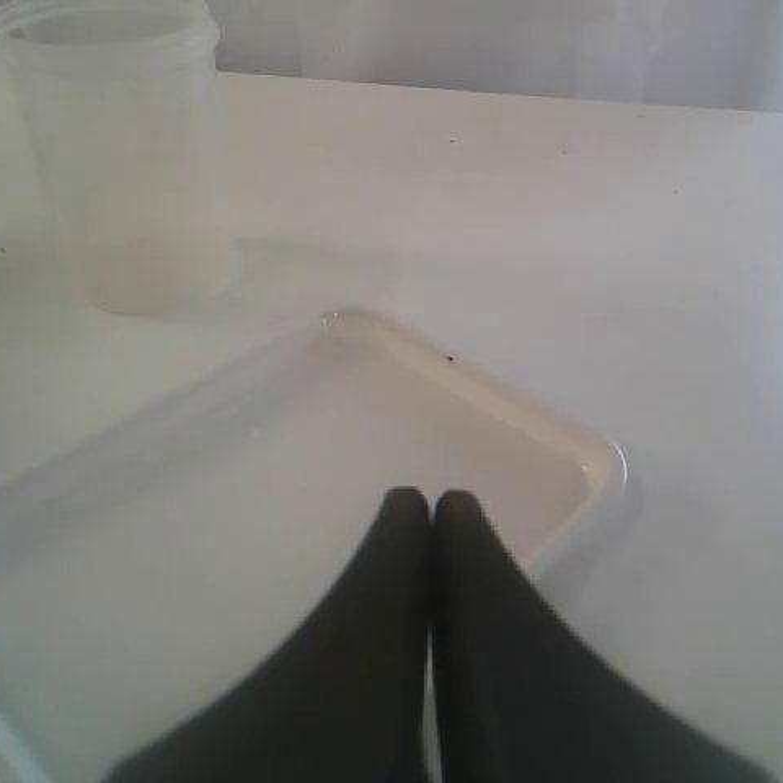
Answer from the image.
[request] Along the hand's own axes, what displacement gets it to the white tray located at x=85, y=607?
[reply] Left 0.110m, then down 0.095m, then forward 0.120m.
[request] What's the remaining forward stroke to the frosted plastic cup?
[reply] About 0.221m.
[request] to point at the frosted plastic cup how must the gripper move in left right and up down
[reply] Left 0.114m, then up 0.067m.
